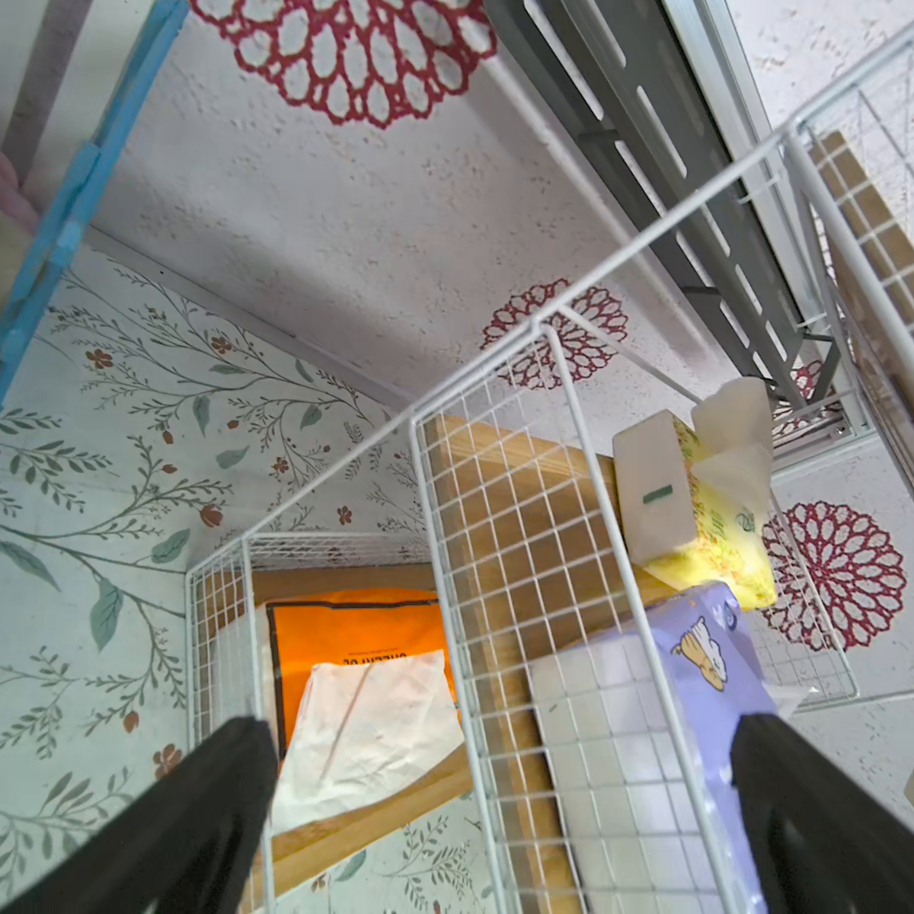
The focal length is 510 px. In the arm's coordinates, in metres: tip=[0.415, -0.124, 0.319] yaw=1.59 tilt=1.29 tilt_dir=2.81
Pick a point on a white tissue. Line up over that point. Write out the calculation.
White tissue: pixel (377, 728)
Where the gripper would land: (43, 825)
Offset right in the picture ≈ 0.131 m
Offset up in the picture ≈ 0.050 m
Picture right, in the arm's axes = (cos(yaw), sin(yaw)) = (cos(1.59), sin(1.59)) = (-0.019, 1.000)
Picture up, in the arm's axes = (-sin(yaw), cos(yaw)) = (-1.000, -0.019)
Move = offset right · picture right + offset up · picture up = 0.131 · (-0.019, 1.000) + 0.050 · (-1.000, -0.019) = (-0.052, 0.130) m
Target = tip + move = (0.415, -0.124) + (-0.052, 0.130) = (0.363, 0.006) m
Length of the move = √((-0.052)² + 0.130²) = 0.140 m
Already lined up (within 0.02 m)? 0.140 ≥ 0.02, so no
